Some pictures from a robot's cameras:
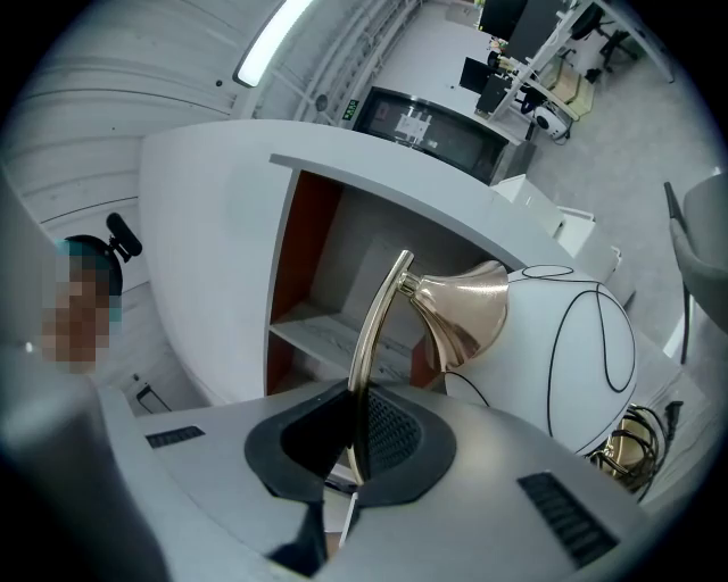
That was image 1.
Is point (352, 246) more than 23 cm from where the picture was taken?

yes

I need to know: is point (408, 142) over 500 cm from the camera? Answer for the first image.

no

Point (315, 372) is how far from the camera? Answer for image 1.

approximately 48.6 cm

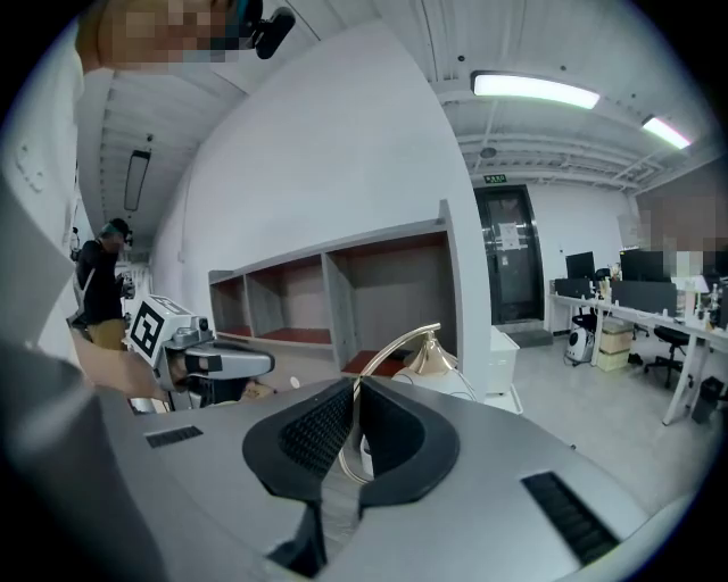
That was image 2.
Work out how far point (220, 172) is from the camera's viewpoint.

approximately 78.1 cm

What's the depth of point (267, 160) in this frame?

approximately 59.9 cm

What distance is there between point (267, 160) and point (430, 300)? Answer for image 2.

approximately 86.4 cm

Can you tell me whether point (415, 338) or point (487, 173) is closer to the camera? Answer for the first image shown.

point (415, 338)

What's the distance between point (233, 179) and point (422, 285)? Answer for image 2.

approximately 108.0 cm

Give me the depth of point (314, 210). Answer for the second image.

approximately 51.4 cm

